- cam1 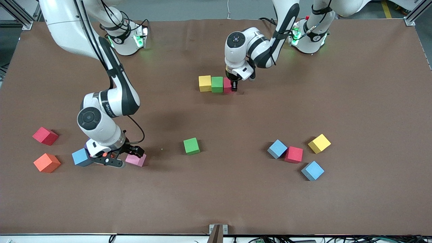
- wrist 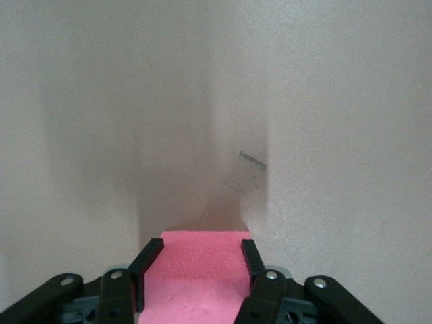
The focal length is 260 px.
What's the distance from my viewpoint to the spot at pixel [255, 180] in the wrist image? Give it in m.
0.173 meters.
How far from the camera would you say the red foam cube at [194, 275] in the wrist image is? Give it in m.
0.124 meters.
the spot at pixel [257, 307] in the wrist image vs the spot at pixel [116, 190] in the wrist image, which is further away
The spot at pixel [116, 190] in the wrist image.
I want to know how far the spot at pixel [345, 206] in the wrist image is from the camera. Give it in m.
0.173 meters.
